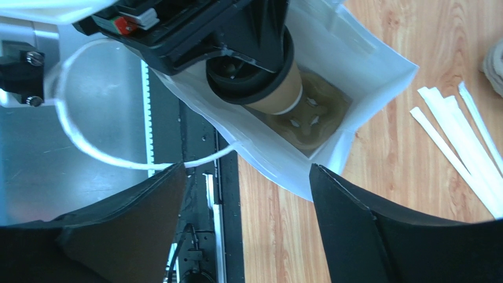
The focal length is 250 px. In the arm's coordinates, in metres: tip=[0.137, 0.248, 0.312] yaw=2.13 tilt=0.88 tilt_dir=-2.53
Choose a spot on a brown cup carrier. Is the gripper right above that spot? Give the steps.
Brown cup carrier: pixel (308, 124)
Where the gripper would land: (260, 149)
Gap right in the image ≈ 0.073 m
Gap up in the image ≈ 0.039 m
Image right, in the arm's axes = (cos(yaw), sin(yaw)) = (cos(2.13), sin(2.13)) = (-0.531, 0.848)
Image up, in the arm's axes = (-sin(yaw), cos(yaw)) = (-0.848, -0.531)
Move = gap right * image right + gap up * image up = 0.073 * (-0.531, 0.848) + 0.039 * (-0.848, -0.531) = (-0.072, 0.041) m
Goal = tip + move = (0.137, 0.248) + (-0.072, 0.041) = (0.065, 0.289) m
Distance to move = sqrt((-0.072)^2 + 0.041^2) = 0.083 m
Lined up (within 0.02 m)? 0.083 >= 0.02, so no
